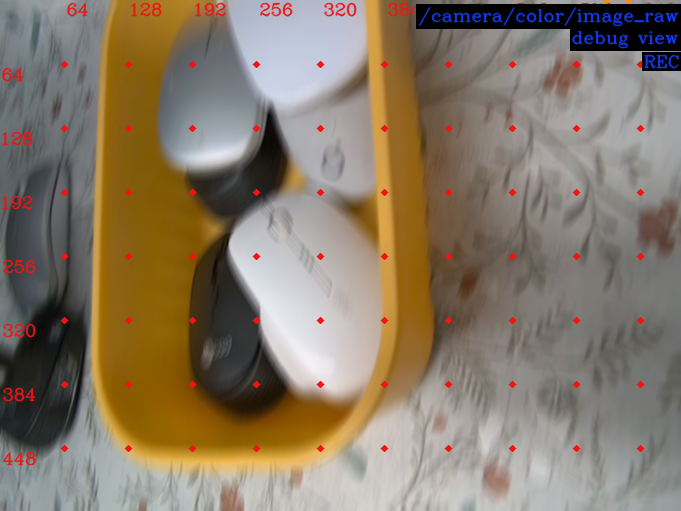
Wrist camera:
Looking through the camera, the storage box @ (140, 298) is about 24.0 cm away.
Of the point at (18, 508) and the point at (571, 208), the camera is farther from the point at (18, 508).
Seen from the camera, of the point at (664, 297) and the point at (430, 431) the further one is the point at (430, 431).
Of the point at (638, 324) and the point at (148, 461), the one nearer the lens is the point at (638, 324).
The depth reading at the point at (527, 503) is 16.4 cm.
